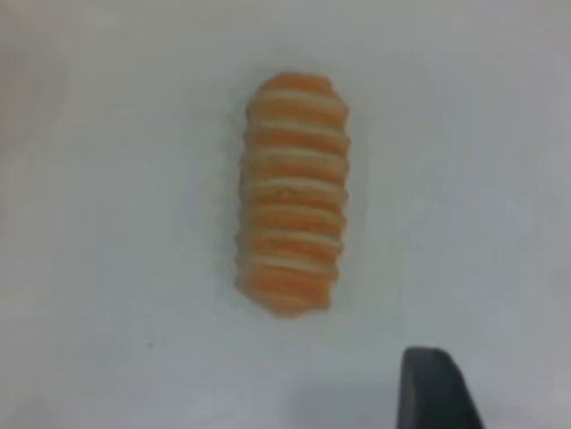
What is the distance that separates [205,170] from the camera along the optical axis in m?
0.438

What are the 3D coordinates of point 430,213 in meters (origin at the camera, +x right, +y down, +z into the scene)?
(0.090, 0.000, 0.439)

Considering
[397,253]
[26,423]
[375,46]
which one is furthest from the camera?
[375,46]

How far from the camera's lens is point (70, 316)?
405 mm

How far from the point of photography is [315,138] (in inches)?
16.04

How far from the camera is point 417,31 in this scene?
0.477 meters

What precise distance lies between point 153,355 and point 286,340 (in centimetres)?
7.9

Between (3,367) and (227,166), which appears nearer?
(3,367)

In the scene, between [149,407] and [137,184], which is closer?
[149,407]

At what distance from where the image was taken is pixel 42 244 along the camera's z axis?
41.7 cm

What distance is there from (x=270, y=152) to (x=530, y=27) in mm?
211

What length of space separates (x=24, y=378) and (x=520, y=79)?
1.193 feet

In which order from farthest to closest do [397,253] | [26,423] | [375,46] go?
1. [375,46]
2. [397,253]
3. [26,423]

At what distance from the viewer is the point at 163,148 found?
44.1cm

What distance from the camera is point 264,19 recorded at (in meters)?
0.472

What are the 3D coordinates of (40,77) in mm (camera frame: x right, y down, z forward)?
(-160, -90, 450)

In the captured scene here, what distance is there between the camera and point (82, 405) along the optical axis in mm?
391

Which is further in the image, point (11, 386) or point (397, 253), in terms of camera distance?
point (397, 253)

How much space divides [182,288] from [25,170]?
125mm

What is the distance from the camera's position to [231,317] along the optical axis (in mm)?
411

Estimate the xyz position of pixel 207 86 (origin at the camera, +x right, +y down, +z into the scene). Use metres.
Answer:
(-0.051, -0.084, 0.455)

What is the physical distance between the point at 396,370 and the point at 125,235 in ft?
0.594

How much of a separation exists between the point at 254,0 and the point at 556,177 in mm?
230
